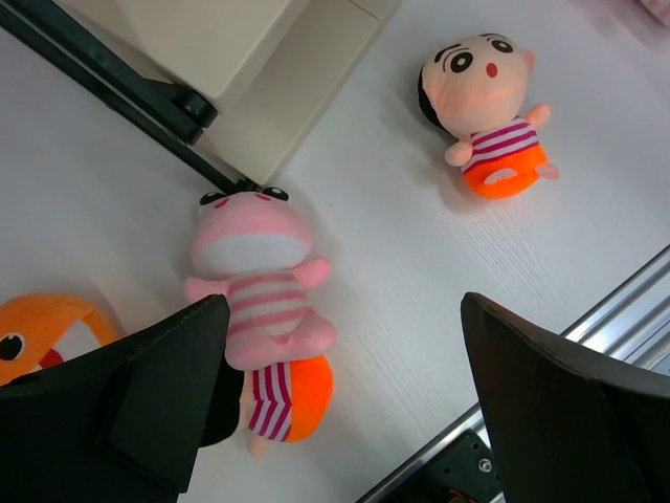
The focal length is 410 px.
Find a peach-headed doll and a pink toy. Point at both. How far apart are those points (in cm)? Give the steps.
Peach-headed doll: pixel (473, 83), depth ≈ 38.2 cm
Pink toy: pixel (252, 245), depth ≈ 36.6 cm
Difference across the image ≈ 25.5 cm
Depth difference = 38.2 - 36.6 = 1.6 cm
Straight-line distance = √(difference across the image² + depth difference²) = √(25.5² + 1.6²) = 25.6 cm
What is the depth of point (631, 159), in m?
0.482
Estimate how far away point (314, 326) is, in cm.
35.5
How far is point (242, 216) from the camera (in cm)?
36.7
